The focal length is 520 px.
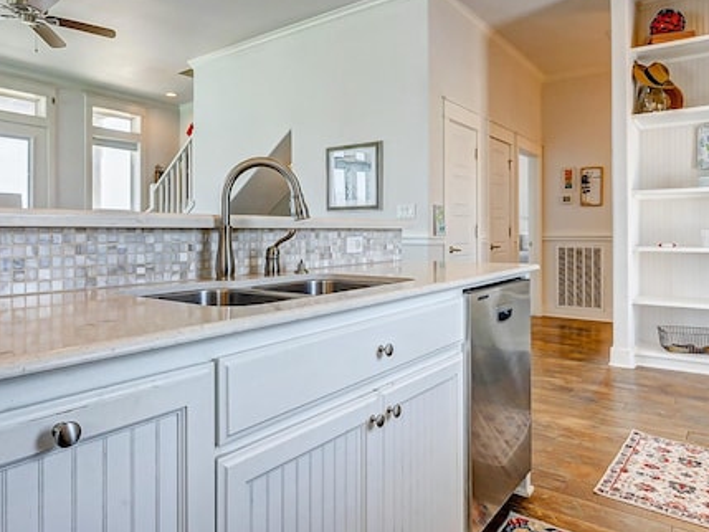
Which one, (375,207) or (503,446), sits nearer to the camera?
(503,446)

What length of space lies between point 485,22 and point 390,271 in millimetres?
3716

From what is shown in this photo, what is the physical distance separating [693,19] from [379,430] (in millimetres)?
4475

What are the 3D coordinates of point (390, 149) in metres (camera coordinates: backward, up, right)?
(-4.11, 0.93, 0.29)

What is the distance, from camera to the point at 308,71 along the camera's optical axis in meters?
4.64

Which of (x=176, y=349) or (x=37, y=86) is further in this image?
(x=37, y=86)

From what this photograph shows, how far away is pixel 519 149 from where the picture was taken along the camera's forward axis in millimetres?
5753

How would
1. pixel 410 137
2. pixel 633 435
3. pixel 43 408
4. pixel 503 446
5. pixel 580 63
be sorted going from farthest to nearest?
1. pixel 580 63
2. pixel 410 137
3. pixel 633 435
4. pixel 503 446
5. pixel 43 408

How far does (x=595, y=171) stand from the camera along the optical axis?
601 centimetres

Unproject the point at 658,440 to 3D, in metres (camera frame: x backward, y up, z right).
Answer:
(-2.59, -0.85, 1.48)

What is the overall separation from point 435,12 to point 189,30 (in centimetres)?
244

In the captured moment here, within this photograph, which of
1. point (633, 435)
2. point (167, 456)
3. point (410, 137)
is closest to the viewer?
point (167, 456)

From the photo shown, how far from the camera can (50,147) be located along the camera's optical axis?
6400mm

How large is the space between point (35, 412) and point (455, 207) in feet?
13.2

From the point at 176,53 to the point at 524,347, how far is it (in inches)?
203

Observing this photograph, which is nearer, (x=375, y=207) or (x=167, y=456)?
(x=167, y=456)

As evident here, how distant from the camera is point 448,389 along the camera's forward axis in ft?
4.86

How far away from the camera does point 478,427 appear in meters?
1.64

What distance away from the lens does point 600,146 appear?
19.6 ft

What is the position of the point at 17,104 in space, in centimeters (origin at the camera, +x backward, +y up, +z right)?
(-624, 199, -416)

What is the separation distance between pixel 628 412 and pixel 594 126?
413 centimetres

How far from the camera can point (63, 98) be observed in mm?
6501

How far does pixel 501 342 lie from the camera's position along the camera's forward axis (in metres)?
1.76
